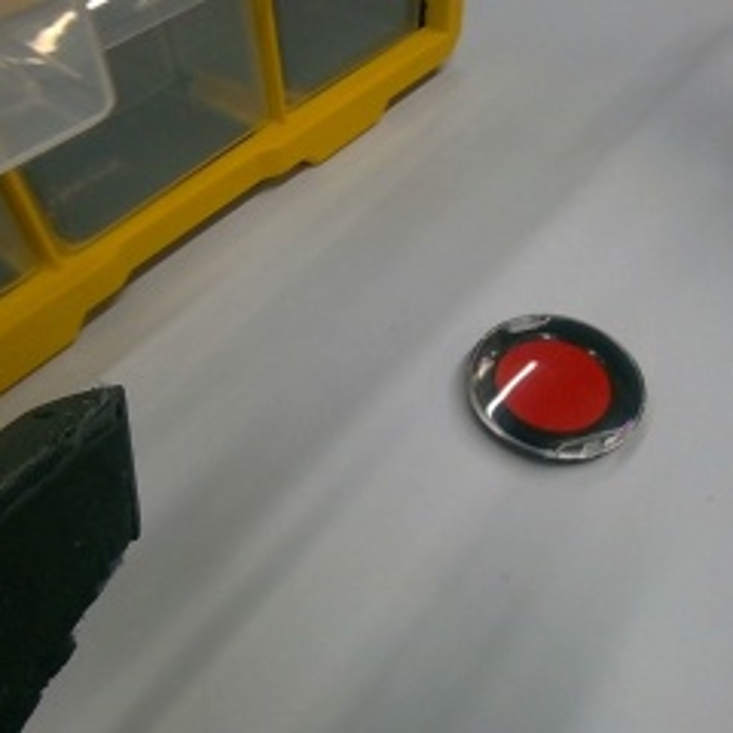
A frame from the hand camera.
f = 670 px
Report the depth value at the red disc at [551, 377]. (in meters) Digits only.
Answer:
0.234
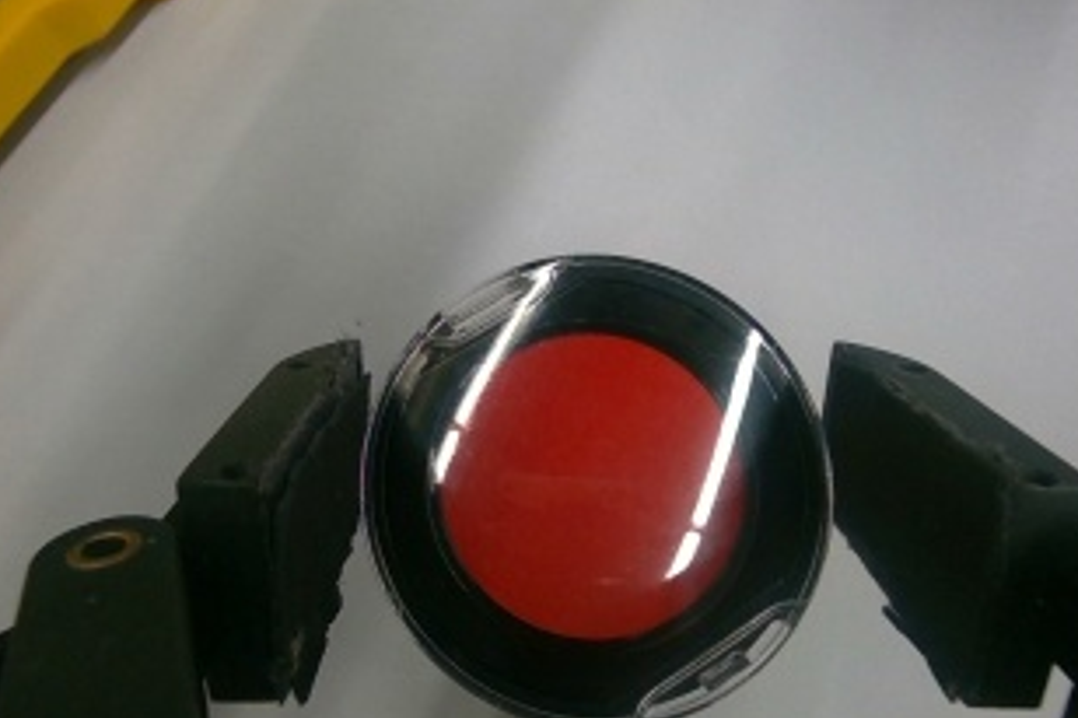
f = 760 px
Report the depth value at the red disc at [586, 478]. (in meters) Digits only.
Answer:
0.084
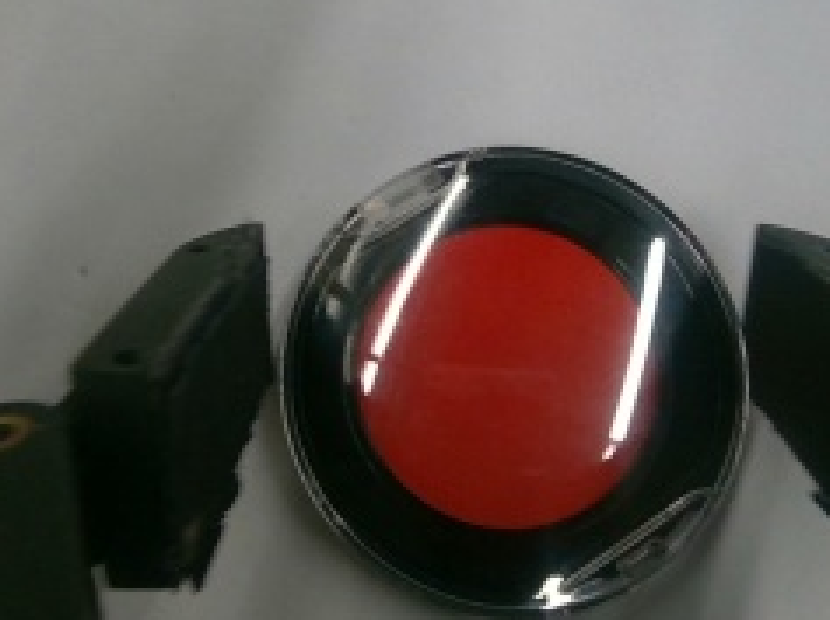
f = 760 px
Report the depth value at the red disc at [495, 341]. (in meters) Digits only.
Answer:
0.104
